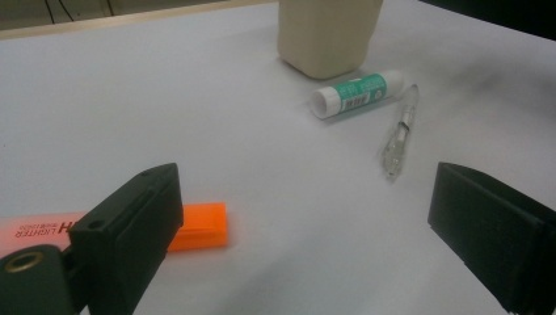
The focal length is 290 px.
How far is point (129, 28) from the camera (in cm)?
36.2
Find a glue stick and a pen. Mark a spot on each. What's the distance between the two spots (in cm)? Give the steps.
Glue stick: pixel (359, 92), depth ≈ 25.2 cm
Pen: pixel (395, 150), depth ≈ 22.0 cm
Offset in the image plane ≈ 5.5 cm
Depth offset = 25.2 - 22.0 = 3.2 cm
Straight-line distance = sqrt(offset in the image plane^2 + depth offset^2) = sqrt(5.5^2 + 3.2^2) = 6.4 cm
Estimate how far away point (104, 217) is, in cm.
6.2
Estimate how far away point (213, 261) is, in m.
0.154
